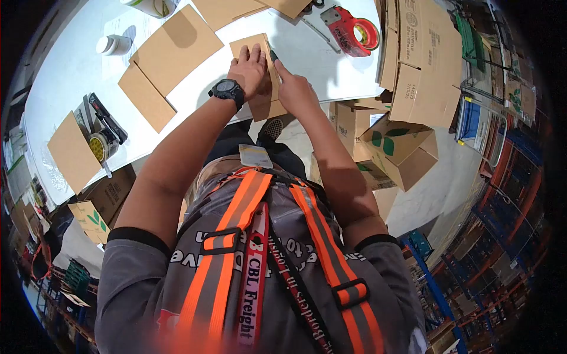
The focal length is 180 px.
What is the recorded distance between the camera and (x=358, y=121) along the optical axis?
0.84 metres

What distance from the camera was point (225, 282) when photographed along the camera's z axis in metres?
0.14

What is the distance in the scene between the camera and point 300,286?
0.16 m

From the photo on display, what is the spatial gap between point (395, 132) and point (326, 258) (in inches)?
33.03

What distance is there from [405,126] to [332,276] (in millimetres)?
868

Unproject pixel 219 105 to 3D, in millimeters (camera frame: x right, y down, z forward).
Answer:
(-101, -123, 276)

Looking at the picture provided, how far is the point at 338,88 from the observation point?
437 mm

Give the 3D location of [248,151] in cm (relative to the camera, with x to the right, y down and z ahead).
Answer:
(-7.1, -6.4, 41.1)

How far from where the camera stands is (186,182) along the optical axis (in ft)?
0.81

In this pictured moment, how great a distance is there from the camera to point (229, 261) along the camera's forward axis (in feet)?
0.50

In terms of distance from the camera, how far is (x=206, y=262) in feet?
0.50

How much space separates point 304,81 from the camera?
0.30 metres

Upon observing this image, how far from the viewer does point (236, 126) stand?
733 mm

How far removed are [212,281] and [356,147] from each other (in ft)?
3.20

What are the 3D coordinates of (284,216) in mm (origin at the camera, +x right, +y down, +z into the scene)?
(7, 53, 253)
